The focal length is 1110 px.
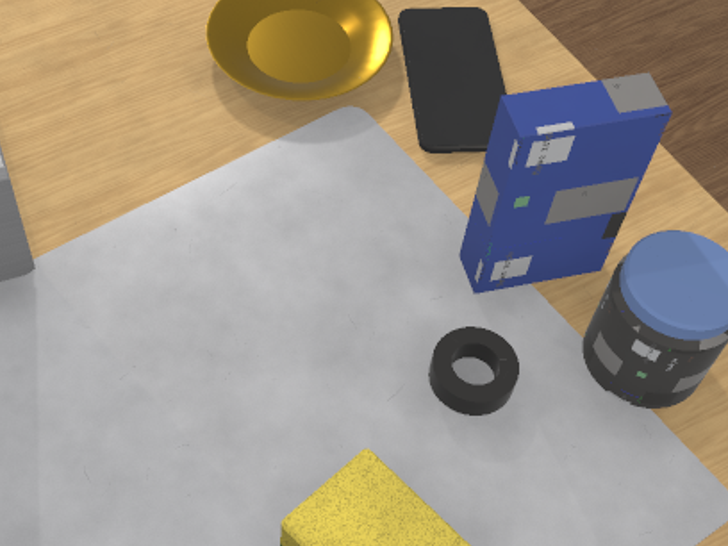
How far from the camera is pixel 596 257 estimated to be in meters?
0.80

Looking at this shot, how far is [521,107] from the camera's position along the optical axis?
675 mm

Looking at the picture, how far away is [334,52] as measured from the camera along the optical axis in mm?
922

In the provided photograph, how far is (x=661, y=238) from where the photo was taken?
712 millimetres

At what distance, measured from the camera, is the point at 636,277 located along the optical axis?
27.29 inches

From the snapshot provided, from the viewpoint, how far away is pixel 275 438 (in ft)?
2.37

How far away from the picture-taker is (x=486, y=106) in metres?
0.90

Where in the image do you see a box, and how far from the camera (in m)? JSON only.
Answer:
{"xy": [561, 179], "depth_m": 0.709}
